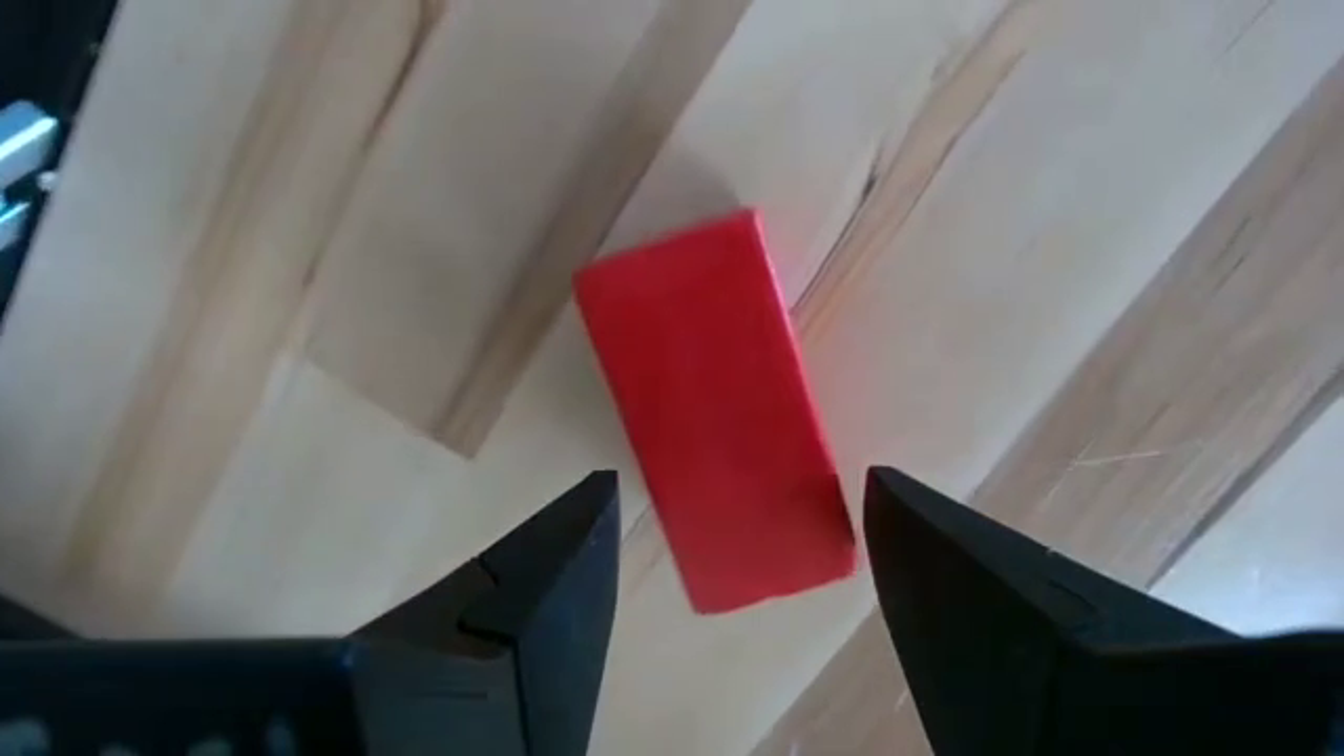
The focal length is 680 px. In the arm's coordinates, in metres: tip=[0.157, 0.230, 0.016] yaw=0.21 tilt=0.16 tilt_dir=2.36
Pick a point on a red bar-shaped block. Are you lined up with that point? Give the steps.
Red bar-shaped block: at (721, 408)
Going straight down, the gripper lands at: (750, 496)
Offset right in the image ≈ -0.005 m
Offset up in the image ≈ 0.014 m
Image right, in the arm's axes = (cos(yaw), sin(yaw)) = (cos(0.21), sin(0.21)) = (0.978, 0.208)
Image up, in the arm's axes = (-sin(yaw), cos(yaw)) = (-0.208, 0.978)
Move = offset right * image right + offset up * image up = -0.005 * (0.978, 0.208) + 0.014 * (-0.208, 0.978) = (-0.008, 0.013) m
Goal = tip + move = (0.157, 0.230) + (-0.008, 0.013) = (0.149, 0.243) m
Distance to move = sqrt((-0.008)^2 + 0.013^2) = 0.015 m
Lined up (within 0.02 m)? 0.015 < 0.02, so yes
